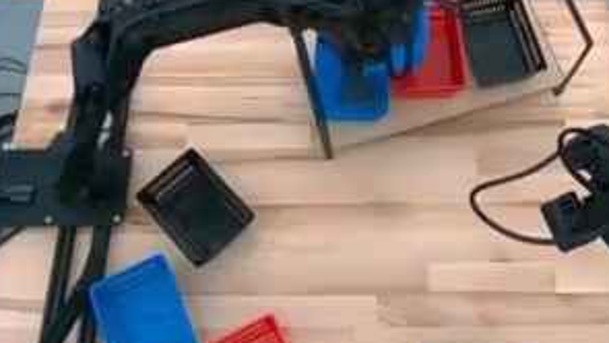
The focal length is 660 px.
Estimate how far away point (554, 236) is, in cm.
69.7
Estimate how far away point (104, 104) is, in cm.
72.1
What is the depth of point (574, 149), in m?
0.716
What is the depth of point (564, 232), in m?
0.686
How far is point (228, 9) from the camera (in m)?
0.674
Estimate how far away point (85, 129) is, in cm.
80.9
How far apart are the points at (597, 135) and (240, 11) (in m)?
0.413
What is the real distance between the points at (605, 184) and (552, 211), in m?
0.074
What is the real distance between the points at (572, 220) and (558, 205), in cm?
2.1
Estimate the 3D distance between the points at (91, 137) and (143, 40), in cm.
23.4
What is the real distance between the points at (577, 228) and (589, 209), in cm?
3.5
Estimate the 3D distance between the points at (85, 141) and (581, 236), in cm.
61.0
